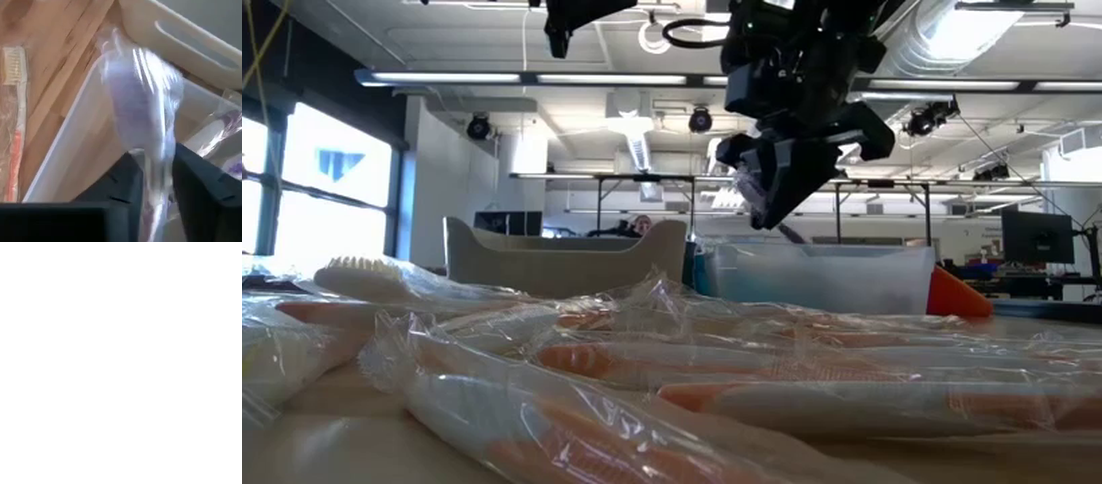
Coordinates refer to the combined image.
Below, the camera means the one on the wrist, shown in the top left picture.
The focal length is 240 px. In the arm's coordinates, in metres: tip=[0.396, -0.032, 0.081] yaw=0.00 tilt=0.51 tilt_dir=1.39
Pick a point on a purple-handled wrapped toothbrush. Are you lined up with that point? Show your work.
Purple-handled wrapped toothbrush: at (140, 104)
Spot straight below the gripper: (159, 150)
Error right in the picture ≈ -0.010 m
Error up in the picture ≈ 0.021 m
Picture right, in the arm's axes = (cos(yaw), sin(yaw)) = (cos(0.00), sin(0.00)) = (1.000, 0.000)
Picture up, in the arm's axes = (-sin(yaw), cos(yaw)) = (0.000, 1.000)
Move = error right × picture right + error up × picture up = -0.010 × (1.000, 0.000) + 0.021 × (0.000, 1.000) = (-0.010, 0.021) m
New position = tip + move = (0.396, -0.032) + (-0.010, 0.021) = (0.386, -0.011) m
Distance to move = √((-0.010)² + 0.021²) = 0.023 m
Lined up (within 0.02 m)? 0.023 ≥ 0.02, so no
